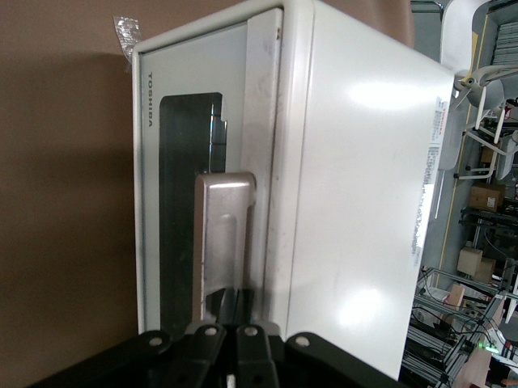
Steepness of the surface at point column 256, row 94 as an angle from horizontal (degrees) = 88
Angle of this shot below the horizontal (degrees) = 47
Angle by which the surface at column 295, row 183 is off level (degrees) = 6
